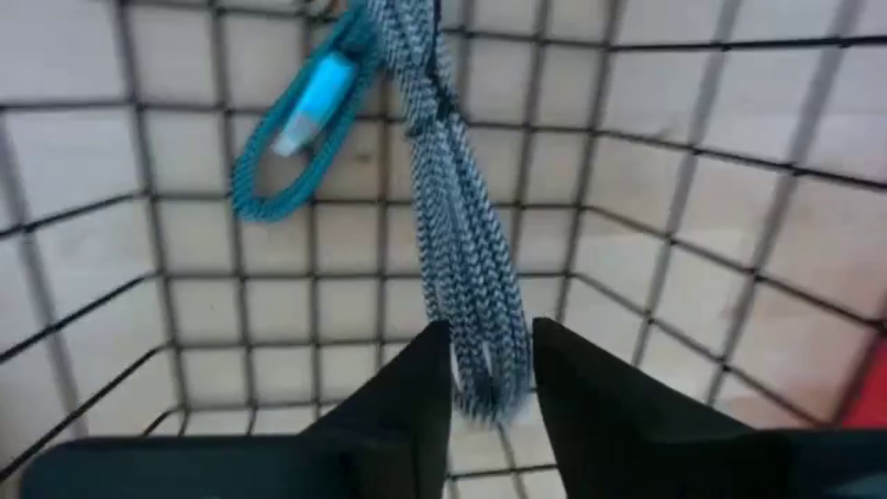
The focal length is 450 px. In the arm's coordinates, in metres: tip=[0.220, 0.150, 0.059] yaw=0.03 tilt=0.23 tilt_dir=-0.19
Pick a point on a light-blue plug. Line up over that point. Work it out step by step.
Light-blue plug: pixel (308, 108)
Going straight down, the gripper lands at: (488, 332)
Error right in the image: about -0.040 m
Error up in the image: about 0.049 m
Image right, in the arm's axes = (cos(yaw), sin(yaw)) = (cos(0.03), sin(0.03)) = (1.000, 0.030)
Image up, in the arm's axes = (-sin(yaw), cos(yaw)) = (-0.030, 1.000)
Move = error right * image right + error up * image up = -0.040 * (1.000, 0.030) + 0.049 * (-0.030, 1.000) = (-0.041, 0.048) m
Goal = tip + move = (0.220, 0.150) + (-0.041, 0.048) = (0.179, 0.198) m
Length of the move = sqrt((-0.041)^2 + 0.048^2) = 0.063 m
Lined up to begin with (within 0.02 m)? 0.063 >= 0.02, so no
